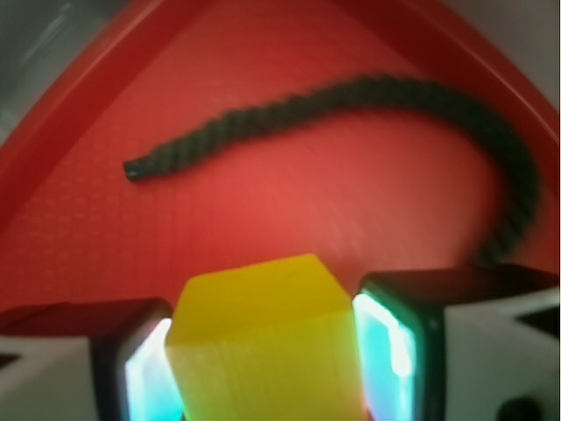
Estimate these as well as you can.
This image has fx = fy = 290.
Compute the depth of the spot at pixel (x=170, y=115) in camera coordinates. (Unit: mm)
129 mm

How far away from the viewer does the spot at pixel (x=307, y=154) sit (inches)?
4.9 in

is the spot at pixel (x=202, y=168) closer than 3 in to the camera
no

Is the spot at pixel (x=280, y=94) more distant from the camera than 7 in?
no

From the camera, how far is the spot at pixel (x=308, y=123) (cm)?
12.5 cm

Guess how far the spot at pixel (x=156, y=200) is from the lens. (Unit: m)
0.127 m

